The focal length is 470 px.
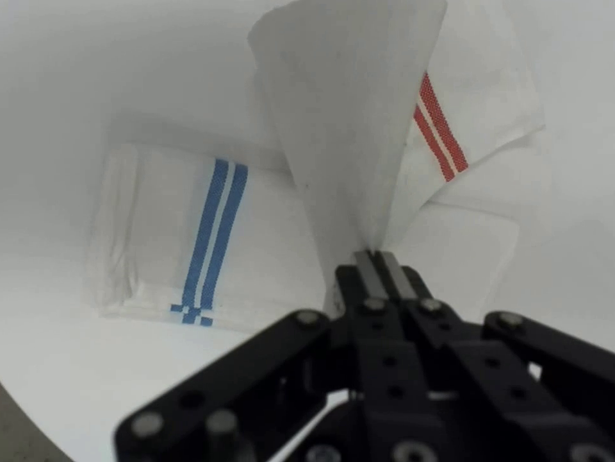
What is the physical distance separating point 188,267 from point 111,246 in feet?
0.197

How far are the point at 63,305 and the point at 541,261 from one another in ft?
1.372

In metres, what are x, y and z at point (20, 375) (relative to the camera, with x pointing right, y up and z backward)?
(-0.240, -0.121, -0.383)

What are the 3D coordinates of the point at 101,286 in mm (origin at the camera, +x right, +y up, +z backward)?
(-162, -44, -362)

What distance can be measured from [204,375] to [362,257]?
0.081m

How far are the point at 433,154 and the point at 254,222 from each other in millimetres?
153

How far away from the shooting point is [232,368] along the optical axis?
3.98 inches

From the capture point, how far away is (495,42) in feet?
1.174

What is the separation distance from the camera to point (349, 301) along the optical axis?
0.144 meters

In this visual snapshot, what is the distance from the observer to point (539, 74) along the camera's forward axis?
0.376 metres

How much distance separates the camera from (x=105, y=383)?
0.399 m

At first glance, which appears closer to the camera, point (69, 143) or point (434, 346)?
point (434, 346)

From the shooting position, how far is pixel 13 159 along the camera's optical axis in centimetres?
32.4

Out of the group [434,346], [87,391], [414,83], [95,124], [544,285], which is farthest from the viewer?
[544,285]

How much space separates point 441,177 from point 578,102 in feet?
0.410

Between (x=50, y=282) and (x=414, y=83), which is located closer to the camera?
(x=414, y=83)

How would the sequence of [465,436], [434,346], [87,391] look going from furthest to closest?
[87,391]
[434,346]
[465,436]

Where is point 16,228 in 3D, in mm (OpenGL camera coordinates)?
(-216, 2, -340)

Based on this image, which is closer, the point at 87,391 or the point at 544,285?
the point at 87,391

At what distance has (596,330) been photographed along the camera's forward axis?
0.482 m

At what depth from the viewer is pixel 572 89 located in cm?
38.7

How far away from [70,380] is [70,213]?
5.97 inches

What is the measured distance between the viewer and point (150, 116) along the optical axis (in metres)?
0.331
